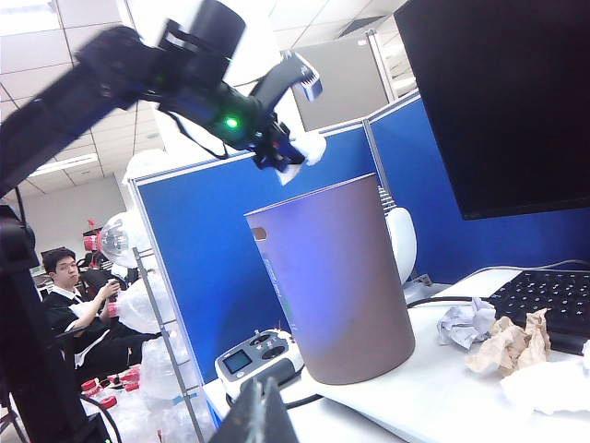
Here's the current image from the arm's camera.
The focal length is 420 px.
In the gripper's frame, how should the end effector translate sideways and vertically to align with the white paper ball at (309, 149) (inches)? 0.4 inches right / 4.5 inches down.
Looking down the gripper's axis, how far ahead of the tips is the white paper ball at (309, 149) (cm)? 42.7 centimeters.
